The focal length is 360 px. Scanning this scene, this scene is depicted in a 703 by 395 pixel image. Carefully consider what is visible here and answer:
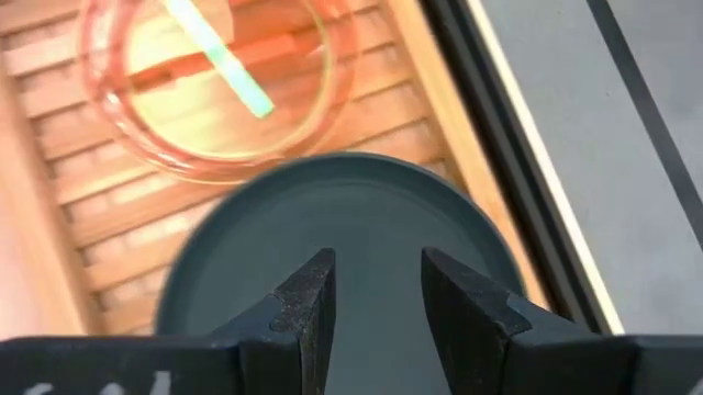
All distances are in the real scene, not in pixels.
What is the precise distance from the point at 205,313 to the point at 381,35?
0.648 ft

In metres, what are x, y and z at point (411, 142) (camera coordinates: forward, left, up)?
(0.226, -0.038, 0.037)

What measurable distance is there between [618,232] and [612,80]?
48.8cm

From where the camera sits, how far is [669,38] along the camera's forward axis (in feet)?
3.90

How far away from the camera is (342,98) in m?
0.22

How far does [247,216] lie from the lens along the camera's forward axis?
0.642 ft

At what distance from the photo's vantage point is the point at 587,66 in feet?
3.72

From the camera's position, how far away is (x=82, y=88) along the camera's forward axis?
0.686ft

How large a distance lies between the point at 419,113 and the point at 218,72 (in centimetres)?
12.7

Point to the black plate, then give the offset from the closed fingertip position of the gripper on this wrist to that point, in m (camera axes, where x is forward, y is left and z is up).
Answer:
(275,229), offset (0.096, 0.054, 0.001)

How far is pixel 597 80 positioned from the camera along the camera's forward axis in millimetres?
1132

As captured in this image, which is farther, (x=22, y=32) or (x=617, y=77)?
(x=617, y=77)

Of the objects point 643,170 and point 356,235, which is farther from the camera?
point 643,170

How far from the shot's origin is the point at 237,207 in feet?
0.62

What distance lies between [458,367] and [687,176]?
1.50 metres

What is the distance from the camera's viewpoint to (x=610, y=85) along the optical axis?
3.724 feet

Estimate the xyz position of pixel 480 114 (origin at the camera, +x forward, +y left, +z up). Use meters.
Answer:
(0.230, -0.084, 0.055)
